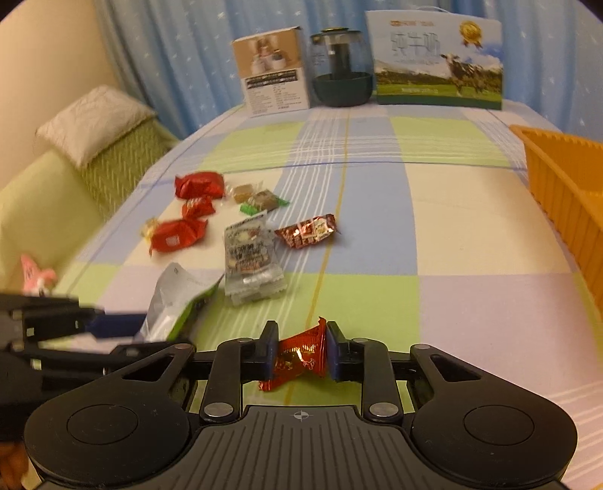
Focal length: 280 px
From where the picture was taken, the spot at pixel 316,168 is about 12.9 inches away.
The estimated depth of the spot at pixel 84,342 from the camera is 7.9 inches.
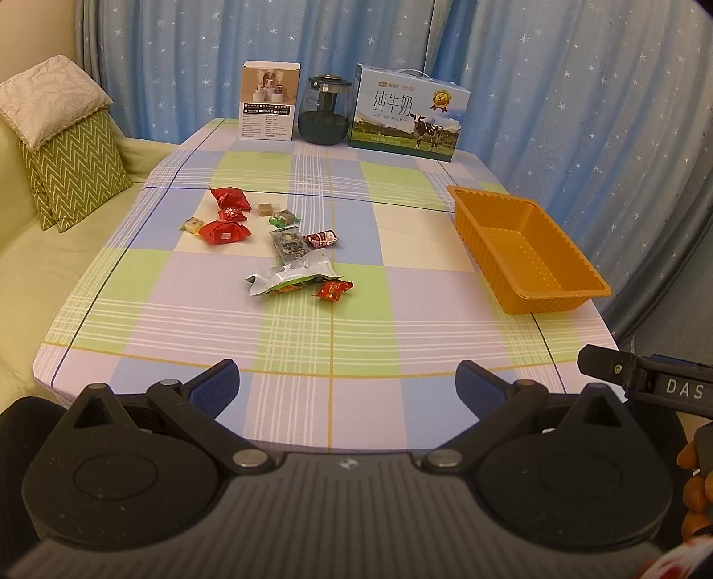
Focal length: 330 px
From where the picture was taken, the spot at pixel 70,190 is about 33.3 inches away.
The estimated depth of the spot at pixel 441,368 from the camera is 13.8 inches.
